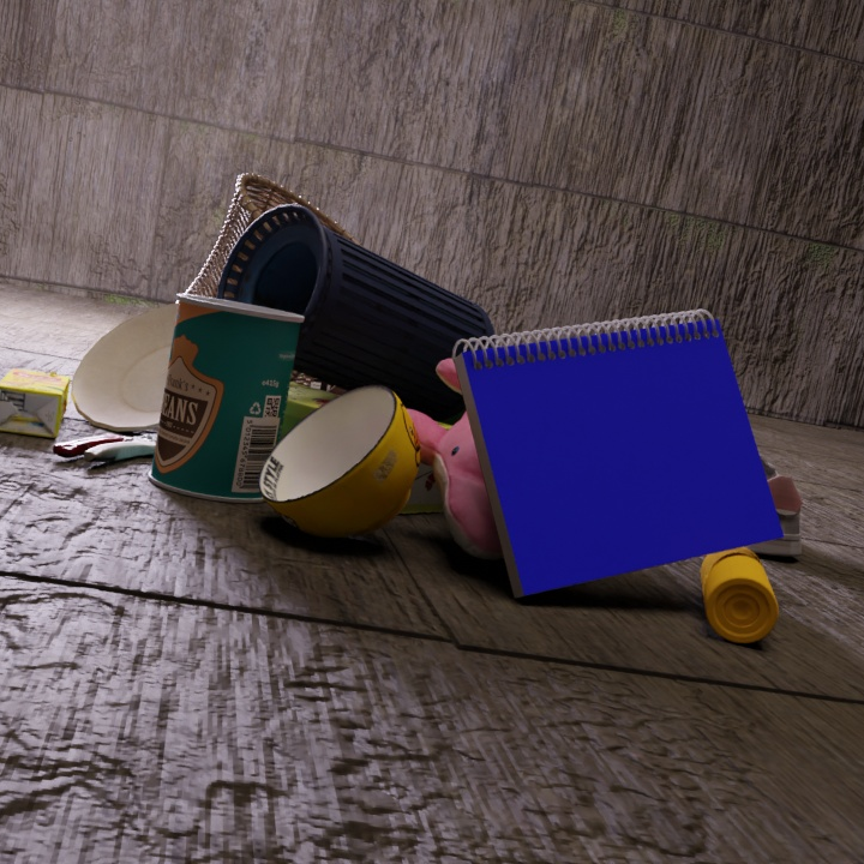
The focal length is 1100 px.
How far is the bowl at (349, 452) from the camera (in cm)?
77.4
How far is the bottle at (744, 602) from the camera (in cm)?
75.2
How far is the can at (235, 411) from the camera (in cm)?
85.8
